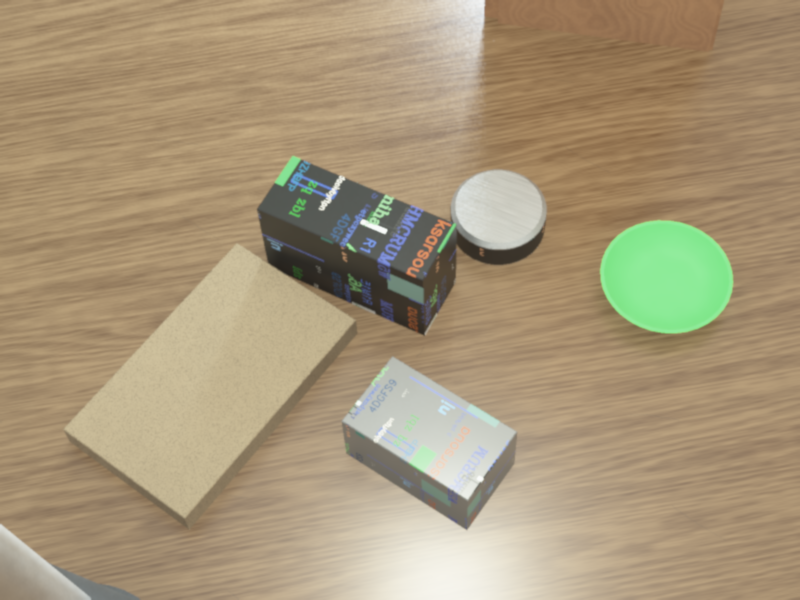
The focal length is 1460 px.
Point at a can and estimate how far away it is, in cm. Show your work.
Pixel: (498, 217)
Edges: (451, 217), (545, 217)
Size in the image = 545 - 451 = 94 px
True size ≈ 8.3 cm
Distance = focal length * true size / size in the image = 1460 * 8.3 / 94 = 128.9 cm
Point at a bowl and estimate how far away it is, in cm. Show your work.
Pixel: (666, 276)
Edges: (601, 277), (731, 277)
Size in the image = 731 - 601 = 130 px
True size ≈ 11.2 cm
Distance = focal length * true size / size in the image = 1460 * 11.2 / 130 = 125.8 cm
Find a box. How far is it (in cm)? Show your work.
Pixel: (359, 244)
Edges: (262, 201), (453, 286)
Size in the image = sqrt((453 - 262)^2 + (286 - 201)^2) = 209 px
True size ≈ 18.3 cm
Distance = focal length * true size / size in the image = 1460 * 18.3 / 209 = 127.8 cm
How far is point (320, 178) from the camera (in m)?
1.24
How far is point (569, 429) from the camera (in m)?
1.22
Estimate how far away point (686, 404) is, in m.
1.23
